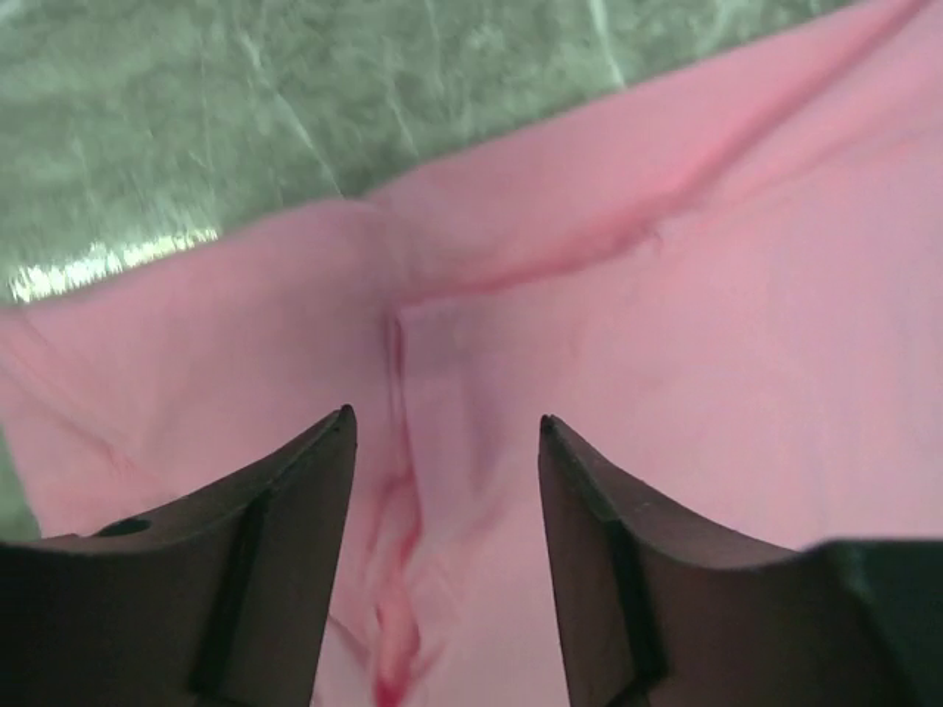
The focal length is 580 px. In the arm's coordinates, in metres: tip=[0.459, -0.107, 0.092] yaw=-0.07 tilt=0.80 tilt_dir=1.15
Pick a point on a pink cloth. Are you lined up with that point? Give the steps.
Pink cloth: pixel (693, 265)
Going straight down, the gripper lands at: (389, 375)
Offset right in the image ≈ 0.137 m
Offset up in the image ≈ 0.044 m
Image right, in the arm's axes = (cos(yaw), sin(yaw)) = (cos(-0.07), sin(-0.07)) = (0.998, -0.070)
Image up, in the arm's axes = (-sin(yaw), cos(yaw)) = (0.070, 0.998)
Move = offset right × image right + offset up × image up = 0.137 × (0.998, -0.070) + 0.044 × (0.070, 0.998) = (0.140, 0.034) m
Goal = tip + move = (0.459, -0.107) + (0.140, 0.034) = (0.599, -0.073) m
Length of the move = √(0.140² + 0.034²) = 0.144 m
Lined up (within 0.02 m)? 0.144 ≥ 0.02, so no
